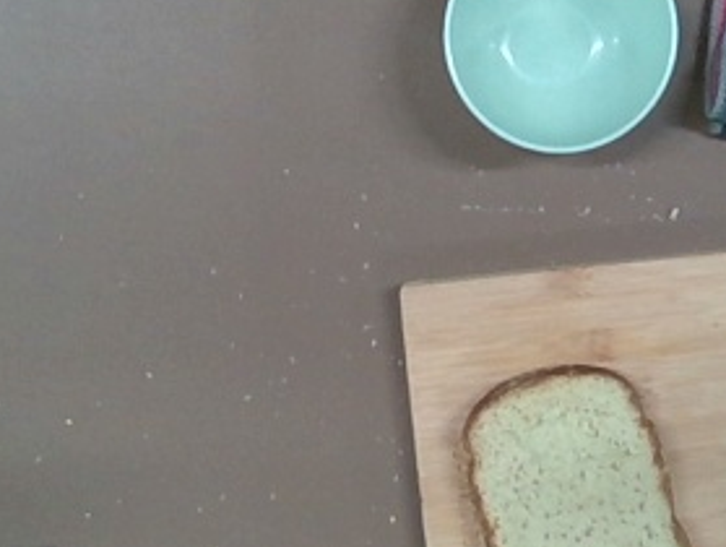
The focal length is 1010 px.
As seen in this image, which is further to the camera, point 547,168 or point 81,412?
point 81,412

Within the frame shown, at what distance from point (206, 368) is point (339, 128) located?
15.8 cm

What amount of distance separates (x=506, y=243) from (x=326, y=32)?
0.157 metres

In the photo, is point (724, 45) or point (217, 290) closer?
point (724, 45)

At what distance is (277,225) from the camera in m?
0.581

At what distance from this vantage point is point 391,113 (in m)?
0.567

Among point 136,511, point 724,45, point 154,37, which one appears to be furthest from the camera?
point 136,511

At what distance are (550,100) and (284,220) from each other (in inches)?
6.47

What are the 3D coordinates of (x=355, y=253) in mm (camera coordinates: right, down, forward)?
(-4, -12, 580)

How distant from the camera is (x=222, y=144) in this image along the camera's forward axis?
0.576 m

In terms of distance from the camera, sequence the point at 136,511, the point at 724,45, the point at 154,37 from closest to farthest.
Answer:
the point at 724,45
the point at 154,37
the point at 136,511

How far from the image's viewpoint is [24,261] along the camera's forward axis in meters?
0.593

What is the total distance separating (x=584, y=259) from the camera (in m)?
0.572

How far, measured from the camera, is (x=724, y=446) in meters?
0.569

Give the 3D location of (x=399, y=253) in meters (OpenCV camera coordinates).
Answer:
(0.022, -0.012, 0.579)

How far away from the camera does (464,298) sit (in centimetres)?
56.7

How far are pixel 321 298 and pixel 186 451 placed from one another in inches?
4.76

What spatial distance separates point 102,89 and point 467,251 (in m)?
0.226

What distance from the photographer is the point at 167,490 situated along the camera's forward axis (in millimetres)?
607

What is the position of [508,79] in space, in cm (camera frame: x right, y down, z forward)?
(8.0, -10.7, 54.5)

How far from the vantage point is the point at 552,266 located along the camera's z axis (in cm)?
56.6

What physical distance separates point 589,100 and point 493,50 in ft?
0.193
